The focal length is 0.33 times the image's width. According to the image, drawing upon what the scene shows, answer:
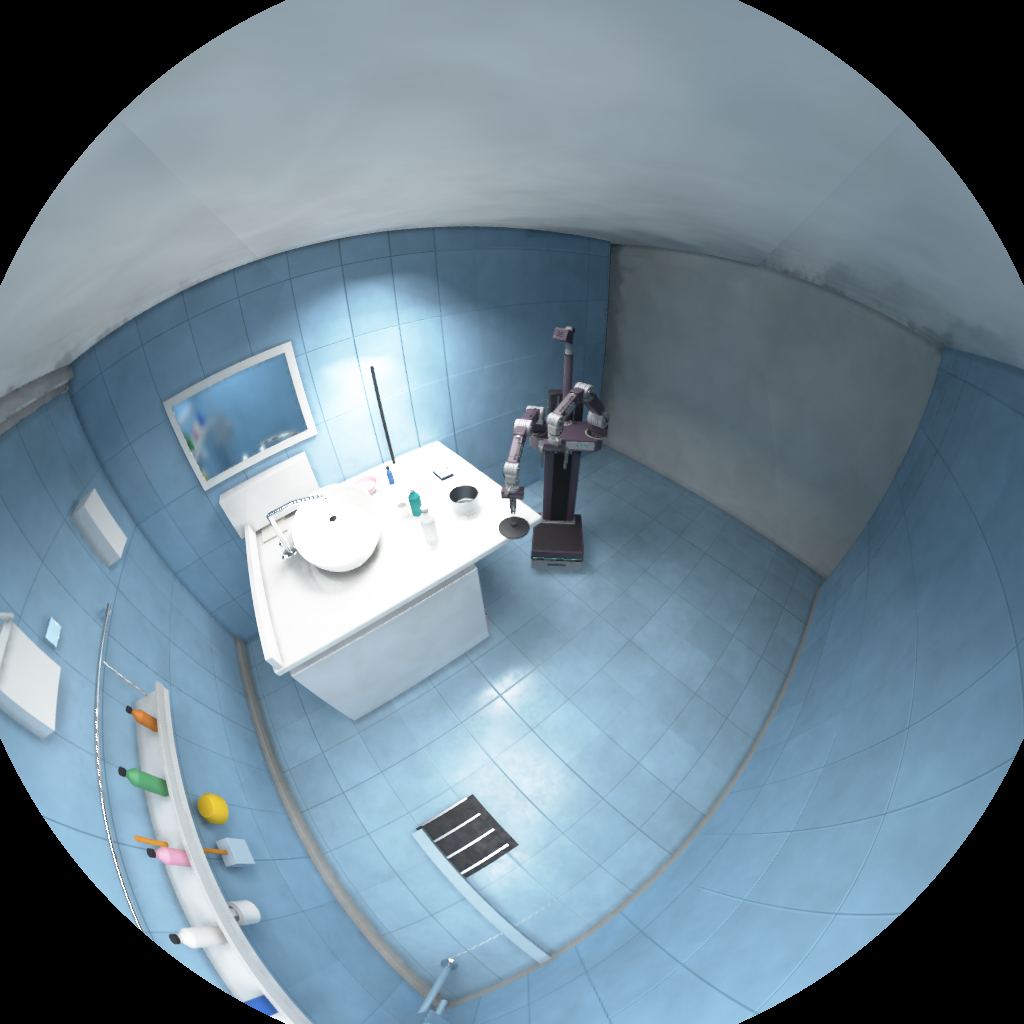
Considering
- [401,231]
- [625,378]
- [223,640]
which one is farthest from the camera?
[625,378]

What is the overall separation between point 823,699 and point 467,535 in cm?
212.0

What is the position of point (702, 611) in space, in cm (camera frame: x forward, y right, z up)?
(223.5, 146.6, -76.6)

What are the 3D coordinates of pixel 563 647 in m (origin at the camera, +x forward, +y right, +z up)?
(2.120, 0.345, -0.908)

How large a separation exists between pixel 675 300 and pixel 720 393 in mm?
972

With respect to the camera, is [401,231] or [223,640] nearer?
[401,231]

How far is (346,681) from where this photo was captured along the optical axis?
146.6 cm

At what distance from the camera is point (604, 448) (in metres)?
4.016

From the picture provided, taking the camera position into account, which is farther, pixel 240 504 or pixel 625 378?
pixel 625 378

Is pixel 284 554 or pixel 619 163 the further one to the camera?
pixel 284 554

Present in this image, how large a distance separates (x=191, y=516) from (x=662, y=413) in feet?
13.566

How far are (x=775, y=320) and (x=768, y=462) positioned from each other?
1.290 metres

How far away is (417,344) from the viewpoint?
1.940 metres

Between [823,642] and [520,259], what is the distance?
3442 mm

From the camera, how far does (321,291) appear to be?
1.367 metres

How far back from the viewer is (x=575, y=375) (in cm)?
305.5

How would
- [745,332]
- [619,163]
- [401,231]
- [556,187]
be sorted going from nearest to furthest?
1. [619,163]
2. [556,187]
3. [401,231]
4. [745,332]

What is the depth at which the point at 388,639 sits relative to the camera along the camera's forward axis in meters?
1.524

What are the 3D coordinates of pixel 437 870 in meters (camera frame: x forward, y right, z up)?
(1.023, -0.394, -1.897)

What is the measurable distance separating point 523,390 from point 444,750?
2.725 metres

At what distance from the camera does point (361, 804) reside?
128.5 centimetres

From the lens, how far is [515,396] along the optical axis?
272.2 centimetres

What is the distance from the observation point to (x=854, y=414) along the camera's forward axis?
1599mm
